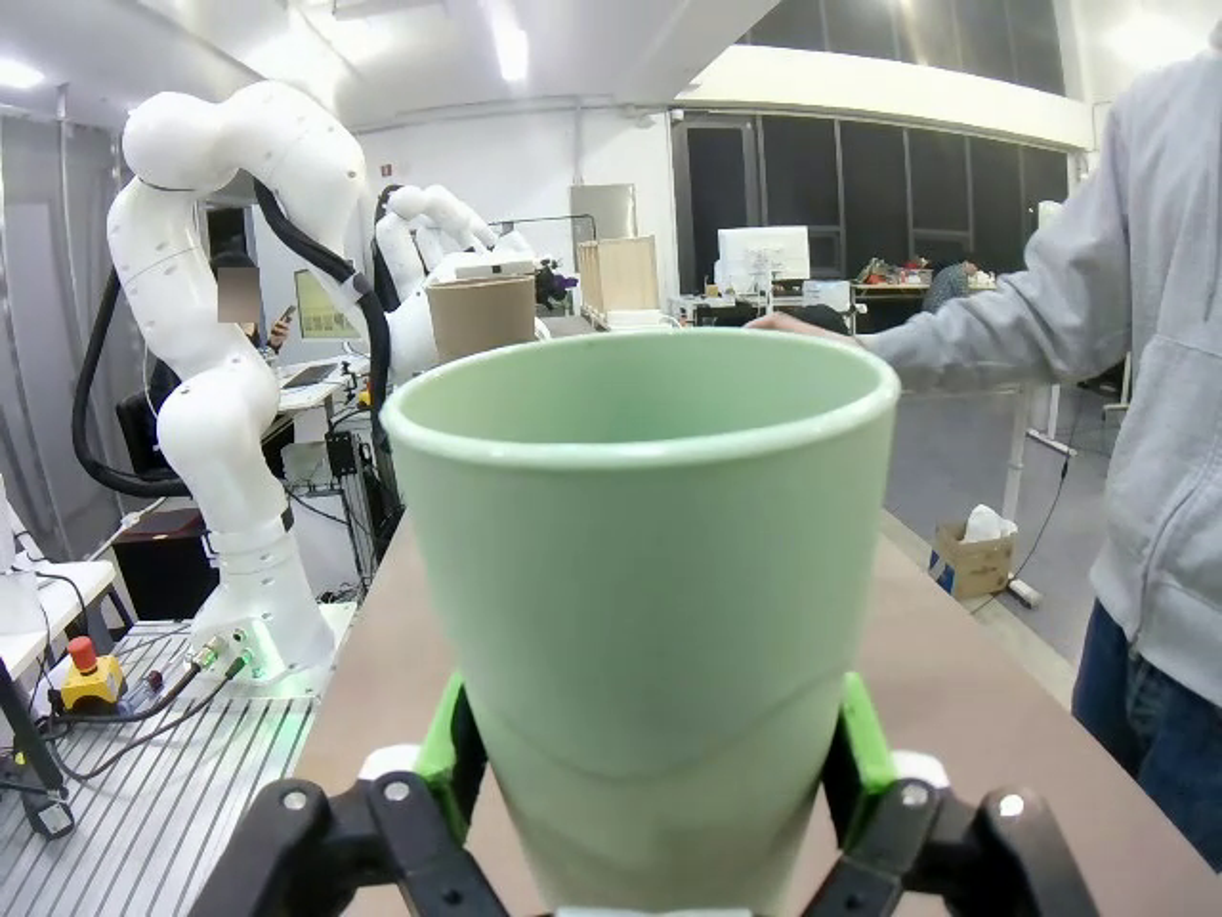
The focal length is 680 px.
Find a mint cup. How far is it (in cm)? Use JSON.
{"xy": [642, 511], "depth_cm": 7.3}
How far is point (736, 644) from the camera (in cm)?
8.2
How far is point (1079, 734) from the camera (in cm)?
41.3
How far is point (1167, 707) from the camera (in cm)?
47.7
